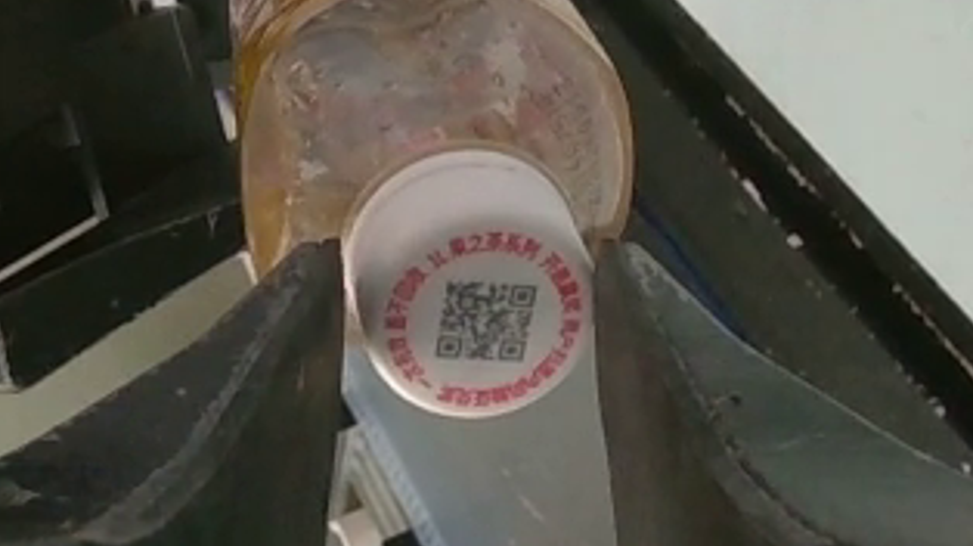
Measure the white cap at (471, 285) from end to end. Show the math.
Physical size ≈ 3.3 cm
Opposite edges: (445, 152), (497, 413)
Apparent size = √((497 − 445)² + (413 − 152)²) = 266 px
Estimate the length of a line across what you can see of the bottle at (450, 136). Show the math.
Physical size ≈ 6.0 cm
Opposite edges: (243, 149), (627, 126)
Apparent size = √((627 − 243)² + (149 − 126)²) = 385 px
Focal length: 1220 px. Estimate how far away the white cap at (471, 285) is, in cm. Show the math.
Depth = focal length × physical size / apparent size = 1220 × 3.3 / 266 = 15.1 cm
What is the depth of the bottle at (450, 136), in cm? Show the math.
Depth = focal length × physical size / apparent size = 1220 × 6.0 / 385 = 19.0 cm
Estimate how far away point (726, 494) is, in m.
0.071
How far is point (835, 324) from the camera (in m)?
0.438
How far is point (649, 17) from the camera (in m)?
0.506
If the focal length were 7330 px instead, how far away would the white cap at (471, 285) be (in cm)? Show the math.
Depth = focal length × physical size / apparent size = 7330 × 3.3 / 266 = 90.9 cm
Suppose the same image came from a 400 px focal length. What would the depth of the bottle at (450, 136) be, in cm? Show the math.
Depth = focal length × physical size / apparent size = 400 × 6.0 / 385 = 6.2 cm
